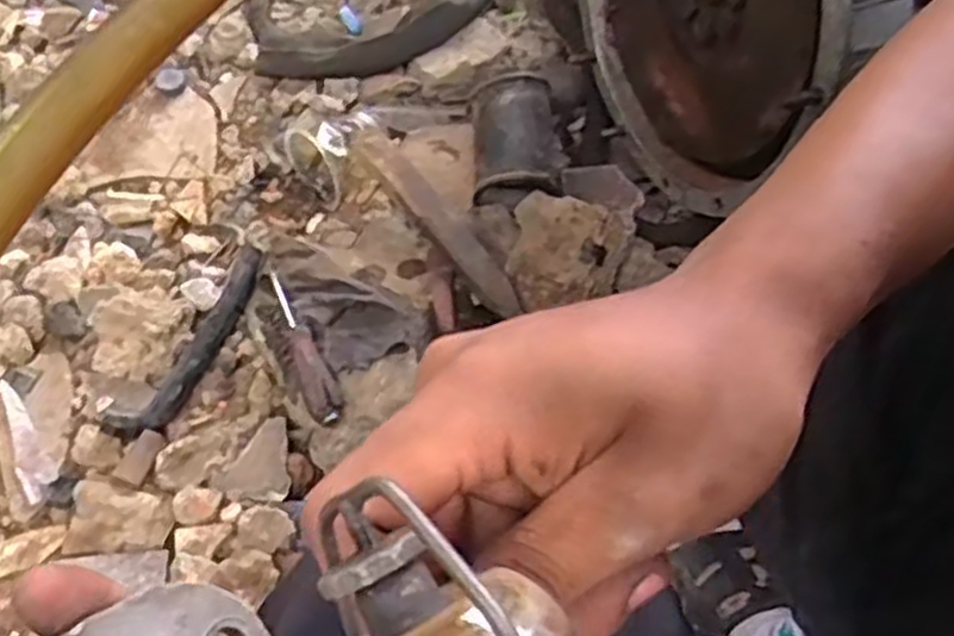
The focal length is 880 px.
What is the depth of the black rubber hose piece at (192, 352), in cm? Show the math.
Endpoints: (262, 252), (110, 434)
Real size ≈ 21.8 cm
Size in the image = sqrt((262 - 110)^2 + (434 - 252)^2) = 237 px
Depth = focal length * real size / size in the image = 880 * 21.8 / 237 = 80.9 cm
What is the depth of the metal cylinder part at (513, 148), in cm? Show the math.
Endpoints: (512, 74), (512, 207)
Real size ≈ 13.4 cm
Size in the image = 207 - 74 = 133 px
Depth = focal length * real size / size in the image = 880 * 13.4 / 133 = 88.7 cm
